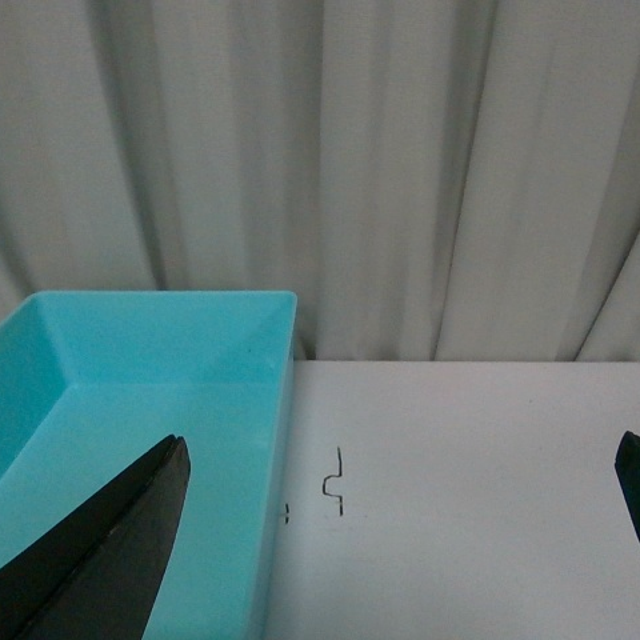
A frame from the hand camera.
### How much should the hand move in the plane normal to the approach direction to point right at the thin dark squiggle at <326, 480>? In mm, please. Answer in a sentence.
Aligning the claw with the thin dark squiggle at <326, 480> in gripper coordinates takes 25 mm left and 248 mm down.

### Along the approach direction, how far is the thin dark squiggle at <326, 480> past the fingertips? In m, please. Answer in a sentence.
Depth-wise, along the approach, the thin dark squiggle at <326, 480> lies in front of the fingers by 0.229 m.

